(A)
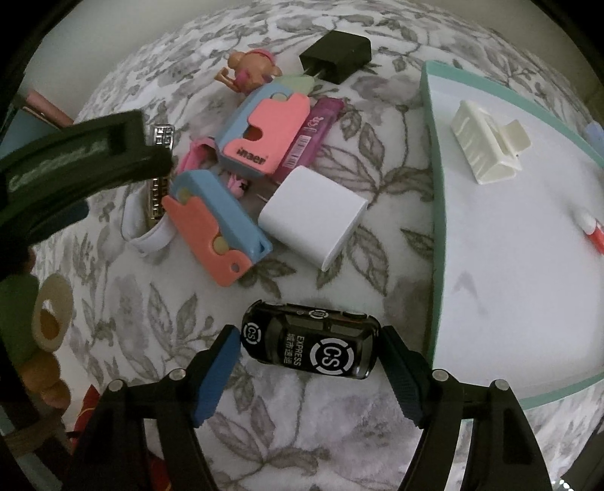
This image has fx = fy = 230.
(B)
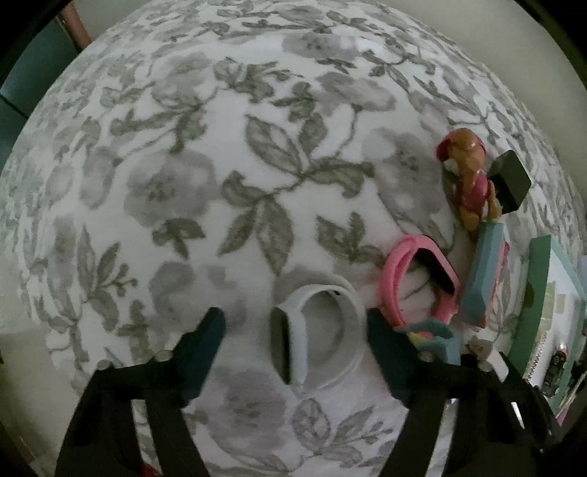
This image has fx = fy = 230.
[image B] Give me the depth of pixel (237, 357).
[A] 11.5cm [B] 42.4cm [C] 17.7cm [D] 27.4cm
[A]
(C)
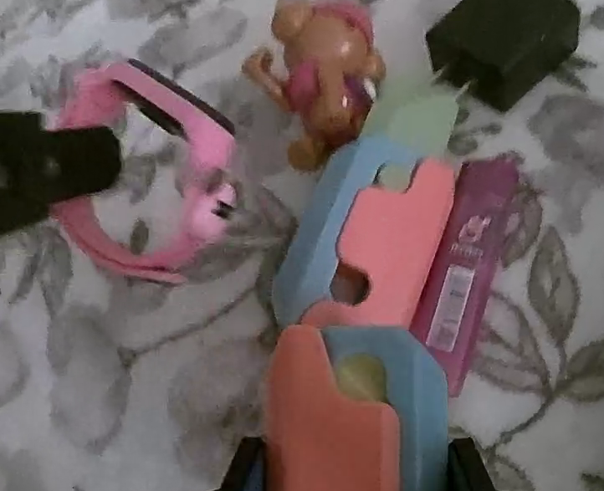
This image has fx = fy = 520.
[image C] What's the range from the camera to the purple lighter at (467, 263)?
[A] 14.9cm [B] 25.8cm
[A]
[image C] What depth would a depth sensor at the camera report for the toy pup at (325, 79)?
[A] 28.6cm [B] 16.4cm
[B]
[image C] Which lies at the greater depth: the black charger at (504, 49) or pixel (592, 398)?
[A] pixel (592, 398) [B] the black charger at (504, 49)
[B]
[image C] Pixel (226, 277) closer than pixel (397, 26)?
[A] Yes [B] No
[A]
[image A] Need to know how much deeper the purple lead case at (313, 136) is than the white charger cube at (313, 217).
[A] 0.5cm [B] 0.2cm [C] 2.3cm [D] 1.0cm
[C]
